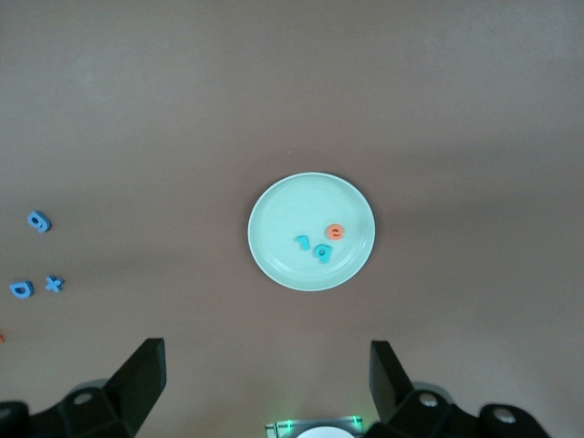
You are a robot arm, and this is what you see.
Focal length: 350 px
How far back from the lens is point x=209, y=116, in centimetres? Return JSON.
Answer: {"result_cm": 52}
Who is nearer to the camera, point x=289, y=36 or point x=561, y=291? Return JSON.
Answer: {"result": "point x=289, y=36"}
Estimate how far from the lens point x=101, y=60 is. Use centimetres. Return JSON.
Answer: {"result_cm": 49}
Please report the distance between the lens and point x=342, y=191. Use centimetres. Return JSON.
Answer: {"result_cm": 55}
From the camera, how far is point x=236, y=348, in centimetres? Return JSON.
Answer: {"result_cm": 65}
